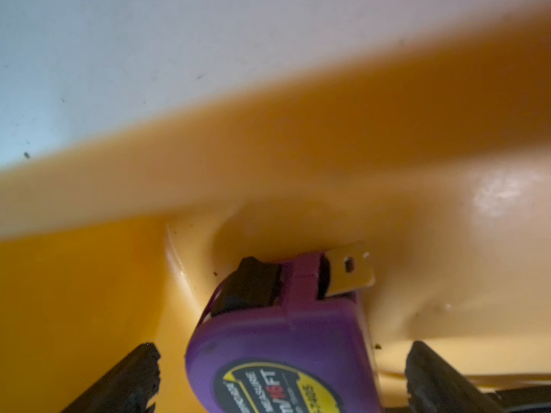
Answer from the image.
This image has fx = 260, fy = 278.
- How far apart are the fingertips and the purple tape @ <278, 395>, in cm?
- Around 1.4 centimeters.
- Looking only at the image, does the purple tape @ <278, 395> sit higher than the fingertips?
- No.
